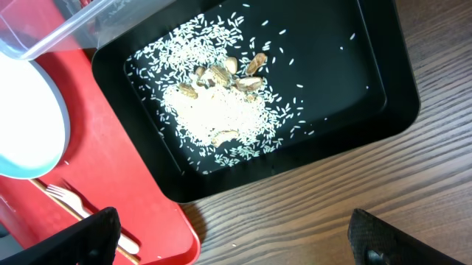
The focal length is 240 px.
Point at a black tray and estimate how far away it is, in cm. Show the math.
Position in the image: (359, 93)
Edge pixels: (120, 120), (401, 32)
Size in the image = sqrt((401 - 120)**2 + (120 - 32)**2) = 294 px
Physical size ~ 27.6 cm
Distance from the camera = focal length * physical size / size in the image = 240 * 27.6 / 294 = 22.5 cm
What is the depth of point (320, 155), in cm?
24.3
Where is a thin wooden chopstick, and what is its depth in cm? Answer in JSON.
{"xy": [37, 183], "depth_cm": 34.0}
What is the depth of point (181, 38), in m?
0.252
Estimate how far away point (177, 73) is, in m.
0.265
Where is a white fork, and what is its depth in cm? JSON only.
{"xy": [61, 193], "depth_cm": 34.4}
